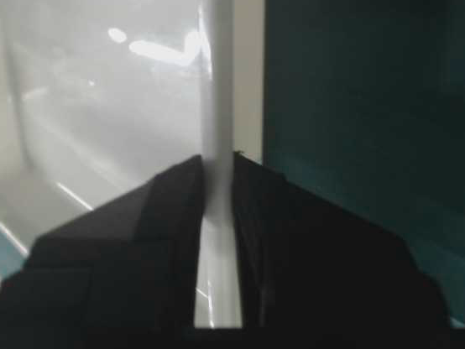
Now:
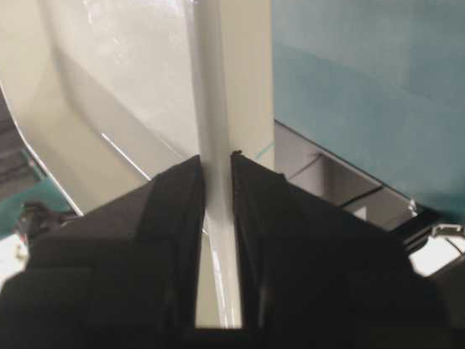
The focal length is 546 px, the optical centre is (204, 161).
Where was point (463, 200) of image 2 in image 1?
out of view
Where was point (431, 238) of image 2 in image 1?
out of view
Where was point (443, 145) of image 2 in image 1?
out of view
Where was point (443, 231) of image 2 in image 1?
out of view
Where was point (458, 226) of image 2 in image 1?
out of view
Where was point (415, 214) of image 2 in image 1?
out of view
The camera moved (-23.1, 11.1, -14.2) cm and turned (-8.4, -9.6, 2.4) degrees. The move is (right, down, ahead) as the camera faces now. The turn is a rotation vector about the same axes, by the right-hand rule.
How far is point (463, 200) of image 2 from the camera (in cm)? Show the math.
In image 1: out of view, so can't triangulate
Depth by eye ~ 58.5 cm
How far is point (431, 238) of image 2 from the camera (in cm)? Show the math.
In image 1: out of view, so can't triangulate
Depth by eye ~ 65.8 cm
